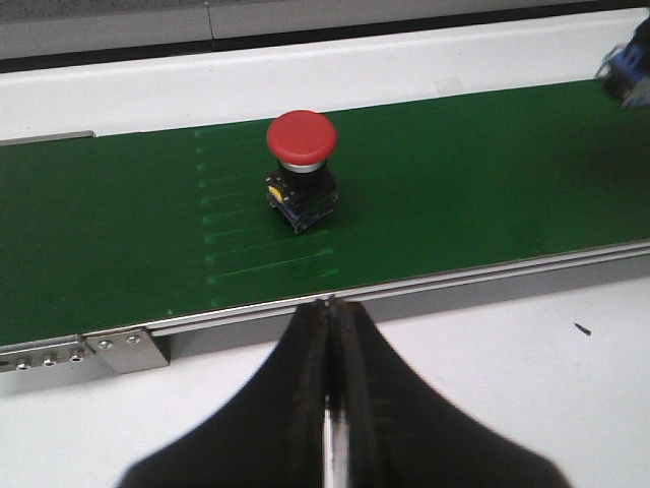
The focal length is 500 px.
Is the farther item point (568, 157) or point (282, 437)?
point (568, 157)

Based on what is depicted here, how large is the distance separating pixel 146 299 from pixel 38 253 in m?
0.077

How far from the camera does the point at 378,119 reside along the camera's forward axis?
382 millimetres

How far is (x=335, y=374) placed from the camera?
0.105m

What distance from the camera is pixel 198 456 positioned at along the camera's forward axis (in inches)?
2.37

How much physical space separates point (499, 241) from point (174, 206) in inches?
8.48

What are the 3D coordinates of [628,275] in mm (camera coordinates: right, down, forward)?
(240, 42, 398)

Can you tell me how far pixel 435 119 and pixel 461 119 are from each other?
0.068 feet

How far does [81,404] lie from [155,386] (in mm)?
47

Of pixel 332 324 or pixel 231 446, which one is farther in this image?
pixel 332 324

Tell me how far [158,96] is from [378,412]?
0.463 m

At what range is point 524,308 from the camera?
38.0 centimetres

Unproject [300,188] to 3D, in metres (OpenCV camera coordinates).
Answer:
(-0.015, -0.020, 0.296)

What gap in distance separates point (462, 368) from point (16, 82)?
0.472 m

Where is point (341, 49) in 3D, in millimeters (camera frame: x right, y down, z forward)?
(17, -181, 527)

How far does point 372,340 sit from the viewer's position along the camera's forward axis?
0.096m

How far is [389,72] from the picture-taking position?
1.675 ft

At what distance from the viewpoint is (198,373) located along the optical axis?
0.342m

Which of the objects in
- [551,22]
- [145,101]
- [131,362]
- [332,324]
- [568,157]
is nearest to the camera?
[332,324]

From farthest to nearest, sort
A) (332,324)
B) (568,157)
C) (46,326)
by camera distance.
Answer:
(568,157) → (46,326) → (332,324)

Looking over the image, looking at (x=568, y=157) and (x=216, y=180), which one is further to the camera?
(x=568, y=157)

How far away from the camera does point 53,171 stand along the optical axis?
1.122 feet

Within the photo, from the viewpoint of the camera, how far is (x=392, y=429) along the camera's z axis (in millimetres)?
67
